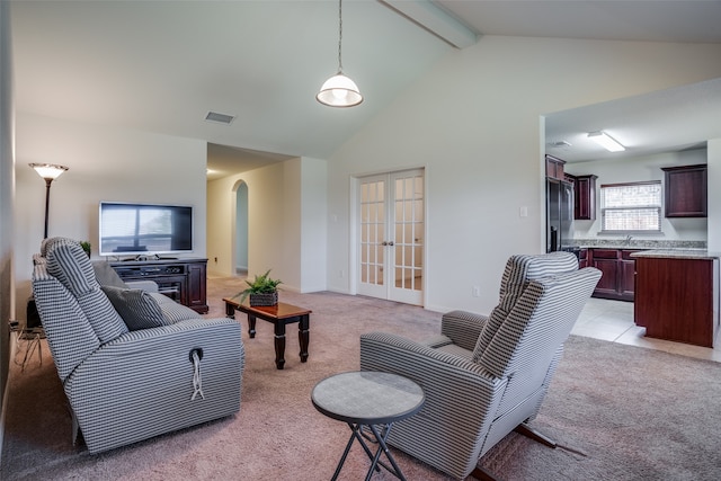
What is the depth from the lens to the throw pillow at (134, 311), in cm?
192.5
